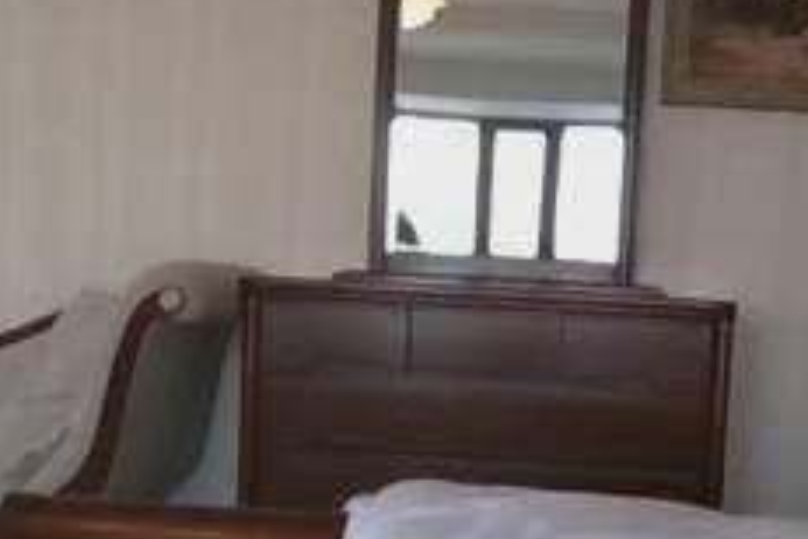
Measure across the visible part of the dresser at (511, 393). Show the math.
Real size ≈ 112.5 cm
Edge pixels: (243, 393), (725, 393)
Size in the image = 725 − 243 = 482 px
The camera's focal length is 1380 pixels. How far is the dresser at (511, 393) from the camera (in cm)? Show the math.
Depth = focal length × real size / size in the image = 1380 × 112.5 / 482 = 322.1 cm
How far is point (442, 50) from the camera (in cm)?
356.0
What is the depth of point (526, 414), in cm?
321.0
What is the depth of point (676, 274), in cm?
365.6
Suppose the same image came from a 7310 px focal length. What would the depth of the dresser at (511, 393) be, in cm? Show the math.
Depth = focal length × real size / size in the image = 7310 × 112.5 / 482 = 1706.2 cm
